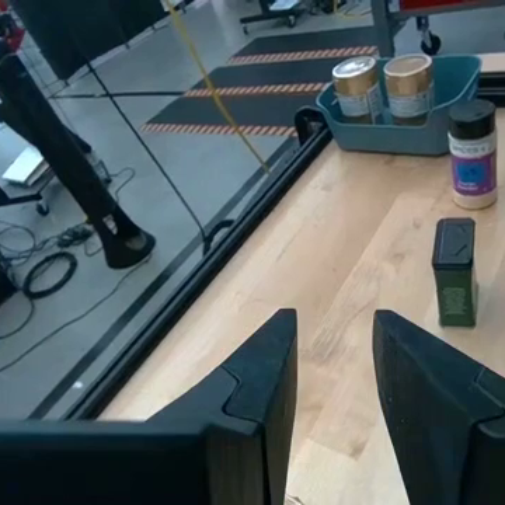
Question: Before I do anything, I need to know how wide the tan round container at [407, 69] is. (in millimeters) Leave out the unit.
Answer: 53

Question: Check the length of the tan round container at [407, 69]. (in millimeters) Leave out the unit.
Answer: 84

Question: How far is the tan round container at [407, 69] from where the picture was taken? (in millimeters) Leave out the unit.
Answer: 557

